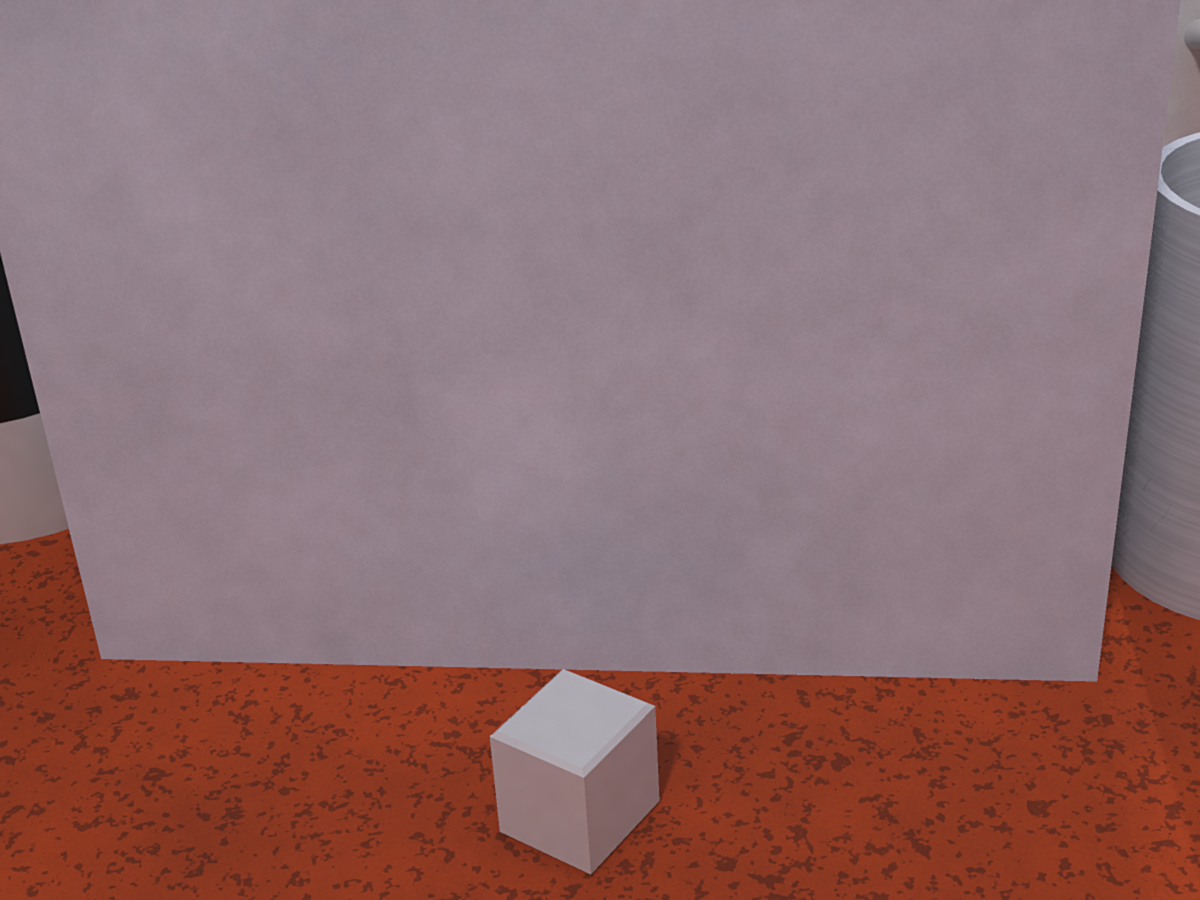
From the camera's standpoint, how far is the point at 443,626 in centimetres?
45.9

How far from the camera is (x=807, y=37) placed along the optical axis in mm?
368

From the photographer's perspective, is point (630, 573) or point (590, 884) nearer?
point (590, 884)

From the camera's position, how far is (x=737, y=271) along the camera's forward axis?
397mm

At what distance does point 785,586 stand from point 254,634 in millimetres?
140

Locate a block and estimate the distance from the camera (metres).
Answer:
(576, 769), 0.384 metres

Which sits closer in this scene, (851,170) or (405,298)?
(851,170)

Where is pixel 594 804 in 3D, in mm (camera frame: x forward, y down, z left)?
(390, 78, 1)

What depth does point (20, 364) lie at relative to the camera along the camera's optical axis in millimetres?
500

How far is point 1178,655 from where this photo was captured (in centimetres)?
45.4

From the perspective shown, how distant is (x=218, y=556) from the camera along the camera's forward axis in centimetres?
45.4

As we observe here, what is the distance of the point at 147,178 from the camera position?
0.400 meters

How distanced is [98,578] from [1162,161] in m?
0.291

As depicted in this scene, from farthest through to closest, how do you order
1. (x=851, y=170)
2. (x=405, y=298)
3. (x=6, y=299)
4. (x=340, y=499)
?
(x=6, y=299), (x=340, y=499), (x=405, y=298), (x=851, y=170)

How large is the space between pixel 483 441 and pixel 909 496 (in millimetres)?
103

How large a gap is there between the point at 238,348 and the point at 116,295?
0.031 metres

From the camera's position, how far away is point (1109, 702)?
440 mm

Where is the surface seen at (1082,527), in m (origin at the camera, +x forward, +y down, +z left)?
(0.424, 0.018, -0.115)
